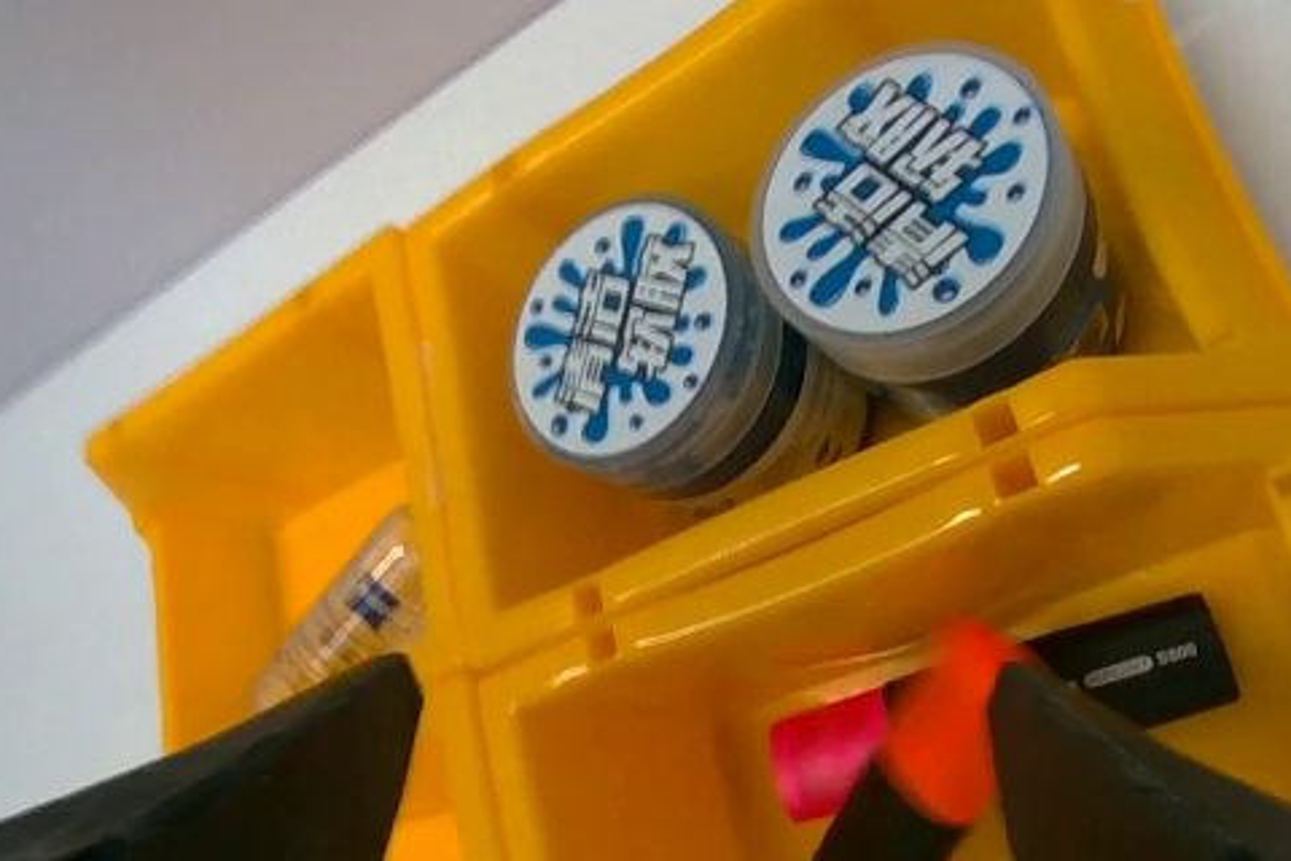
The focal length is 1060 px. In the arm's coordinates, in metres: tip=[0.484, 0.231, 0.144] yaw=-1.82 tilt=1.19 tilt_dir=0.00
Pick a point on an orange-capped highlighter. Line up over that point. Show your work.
Orange-capped highlighter: at (891, 816)
Where the gripper would land: (930, 728)
Gap right in the picture ≈ -0.011 m
Gap up in the picture ≈ -0.018 m
Picture right, in the arm's axes = (cos(yaw), sin(yaw)) = (cos(-1.82), sin(-1.82)) = (-0.247, -0.969)
Picture up, in the arm's axes = (-sin(yaw), cos(yaw)) = (0.969, -0.247)
Move = gap right * picture right + gap up * picture up = -0.011 * (-0.247, -0.969) + (-0.018) * (0.969, -0.247) = (-0.015, 0.015) m
Goal = tip + move = (0.484, 0.231) + (-0.015, 0.015) = (0.469, 0.246) m
Length of the move = sqrt((-0.015)^2 + 0.015^2) = 0.021 m
Already lined up (within 0.02 m)? 0.021 >= 0.02, so no
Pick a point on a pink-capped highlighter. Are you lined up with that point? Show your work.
Pink-capped highlighter: at (829, 754)
Where the gripper would land: (930, 728)
Gap right in the picture ≈ -0.032 m
Gap up in the picture ≈ -0.004 m
Picture right, in the arm's axes = (cos(yaw), sin(yaw)) = (cos(-1.82), sin(-1.82)) = (-0.247, -0.969)
Picture up, in the arm's axes = (-sin(yaw), cos(yaw)) = (0.969, -0.247)
Move = gap right * picture right + gap up * picture up = -0.032 * (-0.247, -0.969) + (-0.004) * (0.969, -0.247) = (0.004, 0.032) m
Goal = tip + move = (0.484, 0.231) + (0.004, 0.032) = (0.488, 0.263) m
Length of the move = sqrt(0.004^2 + 0.032^2) = 0.032 m
Lined up (within 0.02 m)? 0.032 >= 0.02, so no
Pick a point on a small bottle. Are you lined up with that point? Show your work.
Small bottle: at (353, 609)
Where the gripper would land: (930, 728)
Gap right in the picture ≈ -0.182 m
Gap up in the picture ≈ 0.042 m
Picture right, in the arm's axes = (cos(yaw), sin(yaw)) = (cos(-1.82), sin(-1.82)) = (-0.247, -0.969)
Picture up, in the arm's axes = (-sin(yaw), cos(yaw)) = (0.969, -0.247)
Move = gap right * picture right + gap up * picture up = -0.182 * (-0.247, -0.969) + 0.042 * (0.969, -0.247) = (0.086, 0.166) m
Goal = tip + move = (0.484, 0.231) + (0.086, 0.166) = (0.570, 0.397) m
Length of the move = sqrt(0.086^2 + 0.166^2) = 0.187 m
Lined up (within 0.02 m)? 0.187 >= 0.02, so no
